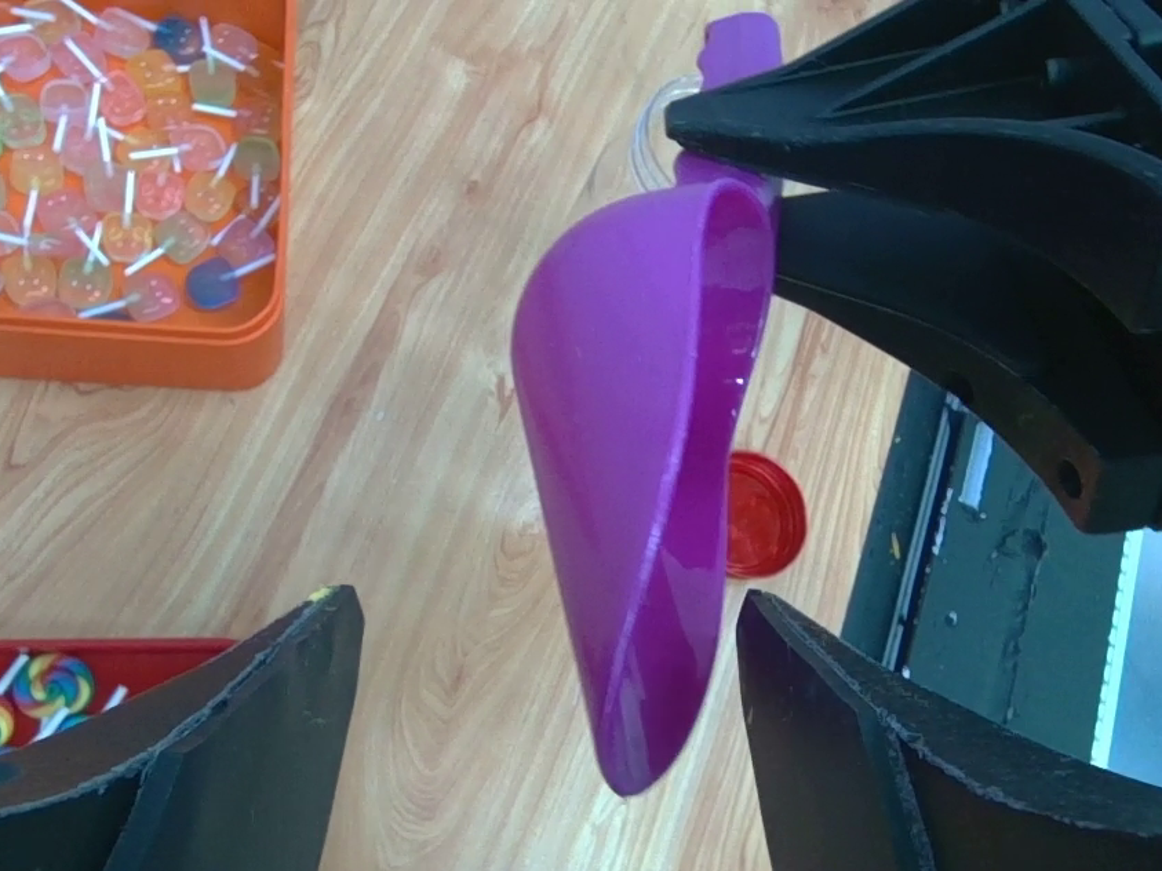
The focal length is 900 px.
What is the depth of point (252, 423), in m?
0.39
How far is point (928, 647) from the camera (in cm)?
46.2
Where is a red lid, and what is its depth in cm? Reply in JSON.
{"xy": [768, 514], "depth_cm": 45.3}
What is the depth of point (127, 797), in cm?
7.0
